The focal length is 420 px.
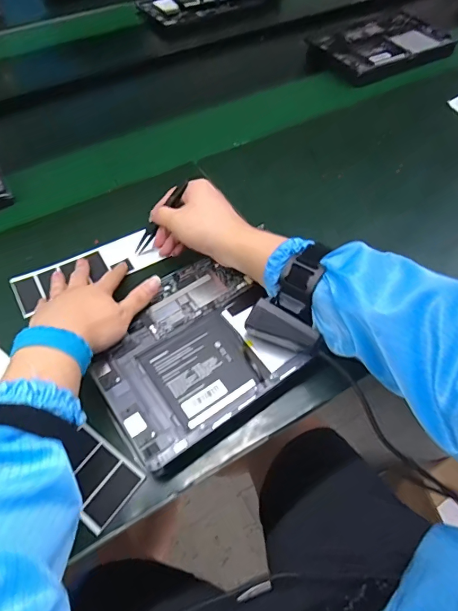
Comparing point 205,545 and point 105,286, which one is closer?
point 105,286

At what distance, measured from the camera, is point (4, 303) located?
1.561 feet

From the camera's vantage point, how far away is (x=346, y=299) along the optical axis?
0.36 m

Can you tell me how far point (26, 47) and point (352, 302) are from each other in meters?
1.09

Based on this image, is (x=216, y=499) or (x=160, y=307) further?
(x=216, y=499)

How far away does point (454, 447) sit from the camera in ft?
1.13

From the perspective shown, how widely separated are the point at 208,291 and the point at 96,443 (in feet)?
0.62

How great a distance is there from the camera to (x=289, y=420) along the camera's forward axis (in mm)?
411

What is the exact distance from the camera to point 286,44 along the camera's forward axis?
83.7cm

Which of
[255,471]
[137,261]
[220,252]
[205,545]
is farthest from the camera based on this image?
[205,545]

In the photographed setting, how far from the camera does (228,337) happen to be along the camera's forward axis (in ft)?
1.41

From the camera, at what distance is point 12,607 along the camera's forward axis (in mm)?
220

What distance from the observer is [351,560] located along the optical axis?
0.48 m

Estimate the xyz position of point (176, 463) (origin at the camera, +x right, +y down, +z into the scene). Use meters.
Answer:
(-0.045, 0.137, 0.367)

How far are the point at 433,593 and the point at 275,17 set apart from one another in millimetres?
1287

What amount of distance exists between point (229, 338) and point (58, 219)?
30.2cm

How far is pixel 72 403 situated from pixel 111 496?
108mm

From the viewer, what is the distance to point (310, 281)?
384mm

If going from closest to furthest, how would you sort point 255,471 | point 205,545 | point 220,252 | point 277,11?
point 220,252 < point 255,471 < point 205,545 < point 277,11

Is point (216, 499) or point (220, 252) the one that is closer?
point (220, 252)

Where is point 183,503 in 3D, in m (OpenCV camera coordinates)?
(-0.107, 0.469, 1.004)

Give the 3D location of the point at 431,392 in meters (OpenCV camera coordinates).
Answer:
(0.162, 0.070, 0.340)

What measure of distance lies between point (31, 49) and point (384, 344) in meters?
1.12
